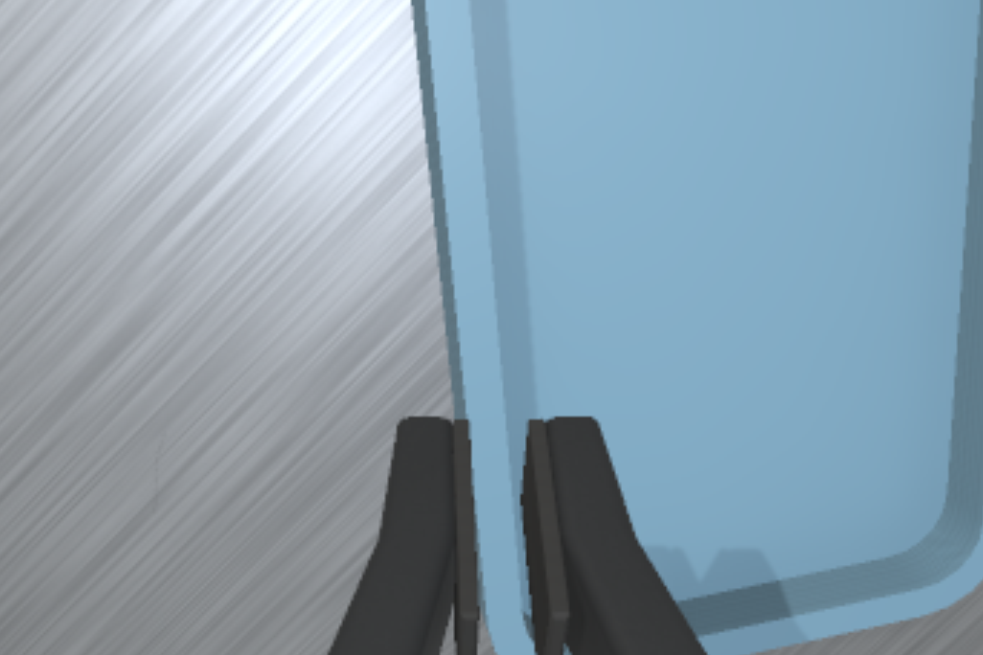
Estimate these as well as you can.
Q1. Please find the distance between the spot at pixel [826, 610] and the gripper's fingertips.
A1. 0.137 meters.

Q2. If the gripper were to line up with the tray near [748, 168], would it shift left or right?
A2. I'd say right.

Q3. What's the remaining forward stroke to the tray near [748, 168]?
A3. That'd be 0.084 meters.

